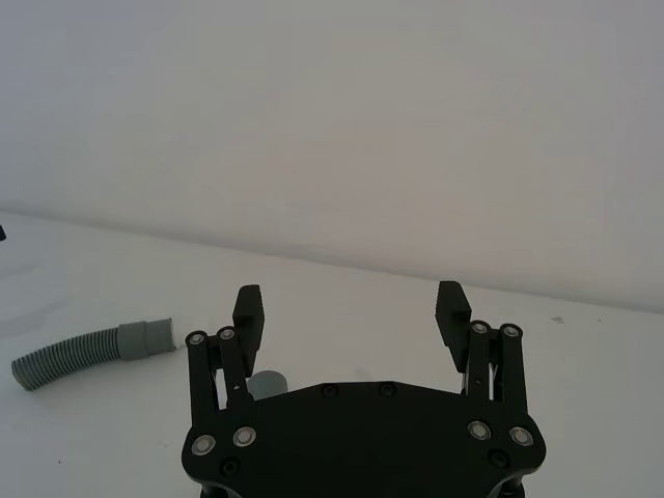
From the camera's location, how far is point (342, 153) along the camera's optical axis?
375 mm

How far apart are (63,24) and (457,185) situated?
1.308 ft

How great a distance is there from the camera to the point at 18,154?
0.467m

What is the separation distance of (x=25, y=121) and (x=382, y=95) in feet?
1.287

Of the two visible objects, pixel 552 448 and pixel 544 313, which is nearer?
pixel 552 448

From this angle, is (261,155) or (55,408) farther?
(261,155)

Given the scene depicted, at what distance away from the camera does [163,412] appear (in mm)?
261

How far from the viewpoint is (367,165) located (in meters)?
0.374

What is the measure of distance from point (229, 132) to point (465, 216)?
238 millimetres

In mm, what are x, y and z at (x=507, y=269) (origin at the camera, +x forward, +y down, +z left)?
(389, 19, -166)

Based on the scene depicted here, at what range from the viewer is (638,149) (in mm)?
311

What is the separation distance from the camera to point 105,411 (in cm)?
25.9

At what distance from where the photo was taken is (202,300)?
350mm

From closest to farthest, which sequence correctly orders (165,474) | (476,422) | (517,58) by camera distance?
(476,422) < (165,474) < (517,58)

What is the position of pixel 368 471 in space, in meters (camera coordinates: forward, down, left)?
(0.093, 0.051, -0.008)

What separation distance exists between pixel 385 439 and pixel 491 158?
0.298 meters

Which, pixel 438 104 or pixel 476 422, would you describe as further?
pixel 438 104

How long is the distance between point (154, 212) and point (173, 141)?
0.095 meters

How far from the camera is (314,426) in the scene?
10.4 cm

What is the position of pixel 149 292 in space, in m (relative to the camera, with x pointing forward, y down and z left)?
(0.356, 0.038, 0.161)

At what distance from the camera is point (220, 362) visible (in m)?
0.145

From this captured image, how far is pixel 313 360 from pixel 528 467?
220 millimetres

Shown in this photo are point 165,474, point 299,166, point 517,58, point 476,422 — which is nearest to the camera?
point 476,422
